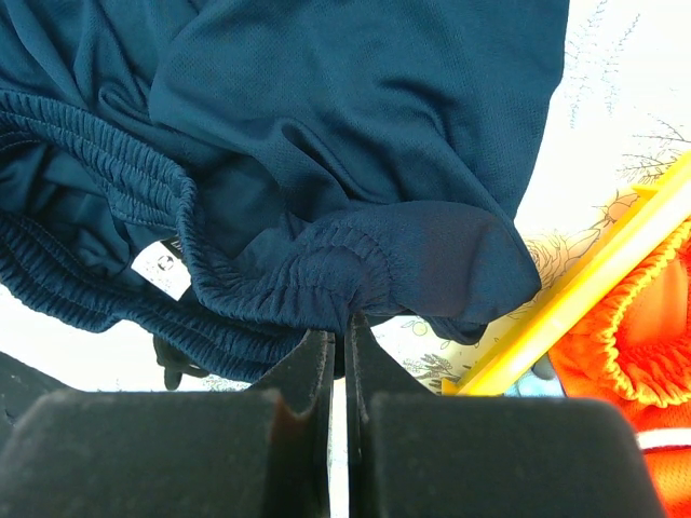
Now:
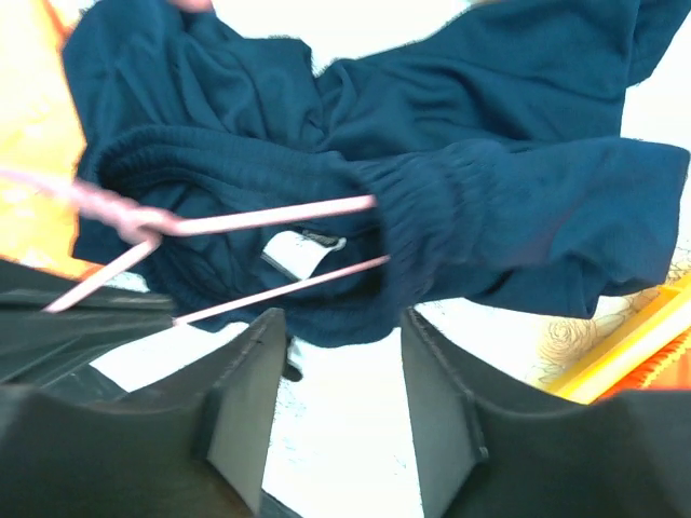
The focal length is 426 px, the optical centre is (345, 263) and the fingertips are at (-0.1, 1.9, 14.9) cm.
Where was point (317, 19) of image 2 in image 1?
out of view
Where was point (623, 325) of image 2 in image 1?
[598, 240]
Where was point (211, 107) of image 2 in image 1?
[54, 45]
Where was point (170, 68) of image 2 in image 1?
out of view
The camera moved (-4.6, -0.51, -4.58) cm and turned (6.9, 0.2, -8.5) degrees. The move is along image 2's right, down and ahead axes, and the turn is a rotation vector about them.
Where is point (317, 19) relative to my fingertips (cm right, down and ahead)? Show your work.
In image 1: out of view, so can't triangulate
Estimated depth ~ 30.9 cm
Right of the camera ~ -2.1 cm
Down from the camera ~ -17.9 cm
From the fingertips = (right, down, depth) - fingertips = (-2.1, -17.9, 30.9) - (-0.1, 1.9, 14.9) = (-2.0, -19.8, 16.0) cm
Between the fingers? no
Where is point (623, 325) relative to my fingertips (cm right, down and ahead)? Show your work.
In image 1: (598, 240)
Lens distortion: small
Corrected for the turn = (598, 240) rotated by (-6.9, -0.2, 8.5) degrees = (594, 329)
Parallax in x = 594 - 623 = -29 px
Pixels from centre = 594 - 345 = 249 px
Depth = (focal length * move right - pixels from centre * move ahead) / parallax = (426 * (-4.6) - 249 * (-4.58)) / (-29) = (-1959.6 - (-1140.42)) / (-29) = -819.18 / (-29) = 28.2 cm
Right of the camera ~ 18.6 cm
Down from the camera ~ 4.2 cm
From the fingertips = (right, down, depth) - fingertips = (18.6, 4.2, 28.2) - (-0.1, 1.9, 14.9) = (18.7, 2.3, 13.3) cm
Between the fingers? no
